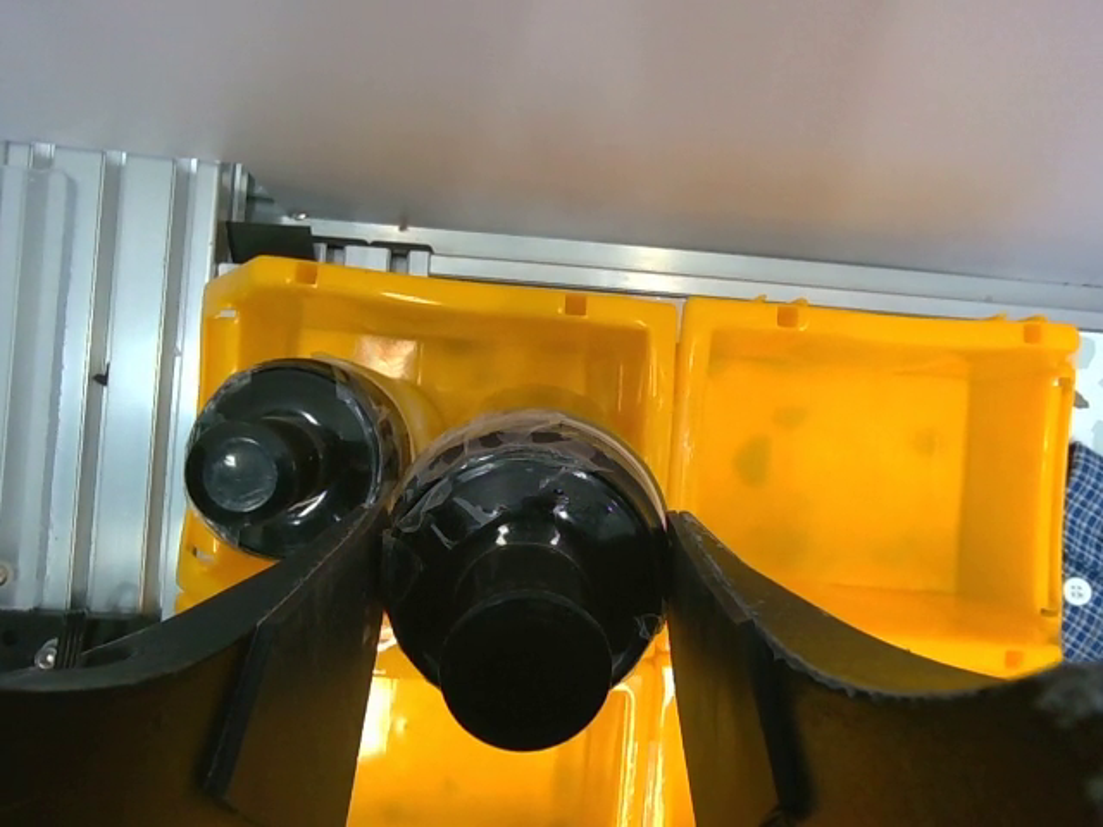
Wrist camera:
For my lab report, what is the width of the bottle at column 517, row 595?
Probably around 2.1 in.
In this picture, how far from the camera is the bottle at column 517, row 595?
3.9 in.
